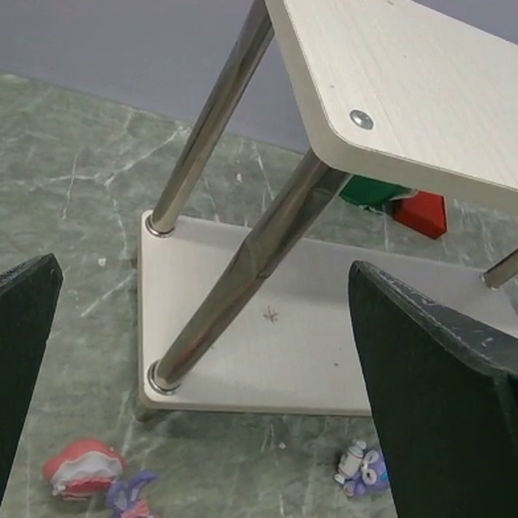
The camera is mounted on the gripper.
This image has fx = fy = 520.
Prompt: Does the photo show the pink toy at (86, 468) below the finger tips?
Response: yes

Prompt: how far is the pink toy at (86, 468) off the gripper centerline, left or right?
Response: 9.0 centimeters left

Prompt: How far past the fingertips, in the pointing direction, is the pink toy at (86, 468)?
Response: 0.7 centimeters

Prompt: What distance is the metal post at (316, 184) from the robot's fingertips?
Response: 11.9 centimeters

